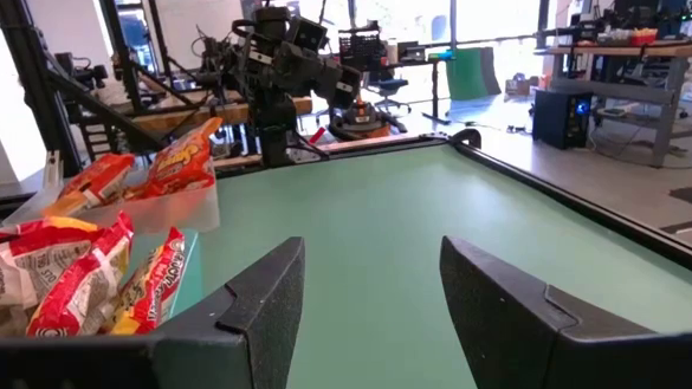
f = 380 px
[request] what depth is pixel (584, 2) at
In meters, please.
[reply] 3.46
[request] Depth reading at pixel (568, 150) (meters)?
[reply] 3.40
[request] How far is pixel (588, 15) from where the picture was taken (meters)?
[reply] 3.15
[request] Who's farther from the camera here, pixel (442, 378) or pixel (544, 64)?
[reply] pixel (544, 64)
[request] Is the separation between pixel (86, 39) and the camera under 1.7 m? Reply YES or NO.
[reply] NO
